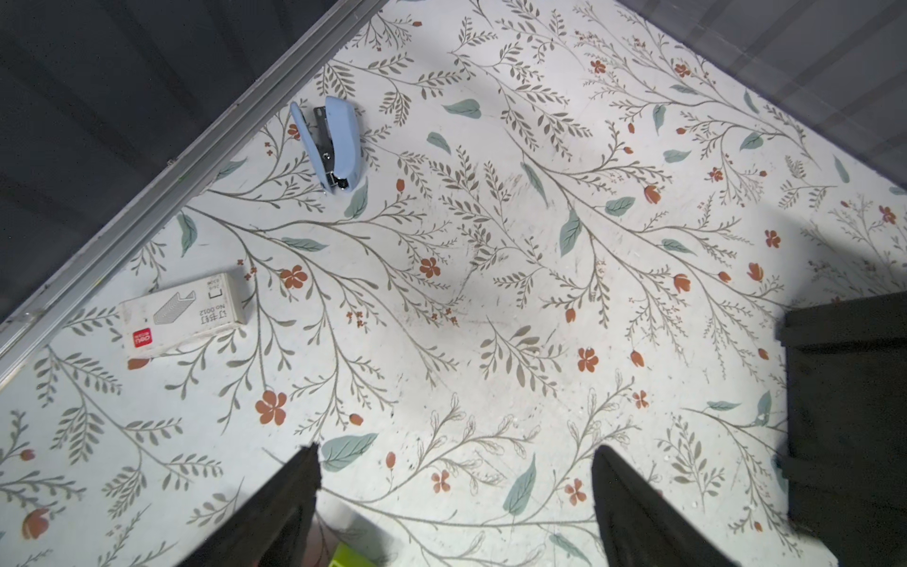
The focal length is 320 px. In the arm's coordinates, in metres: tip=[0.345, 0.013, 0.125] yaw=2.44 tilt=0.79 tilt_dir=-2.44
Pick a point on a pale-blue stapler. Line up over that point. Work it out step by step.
Pale-blue stapler: pixel (335, 156)
Spot straight below the gripper: (424, 425)
Gap right in the image: about -0.064 m
Gap up in the image: about 0.158 m
Image right, in the arm's axes = (cos(yaw), sin(yaw)) = (cos(2.44), sin(2.44)) = (-0.764, 0.645)
Image up, in the arm's axes = (-sin(yaw), cos(yaw)) = (-0.645, -0.764)
Move = gap right * image right + gap up * image up = -0.064 * (-0.764, 0.645) + 0.158 * (-0.645, -0.764) = (-0.053, -0.162) m
Target = tip + move = (0.345, 0.013) + (-0.053, -0.162) = (0.292, -0.149) m
Distance to move = sqrt((-0.053)^2 + (-0.162)^2) = 0.170 m
Lined up to begin with (within 0.02 m)? 0.170 >= 0.02, so no
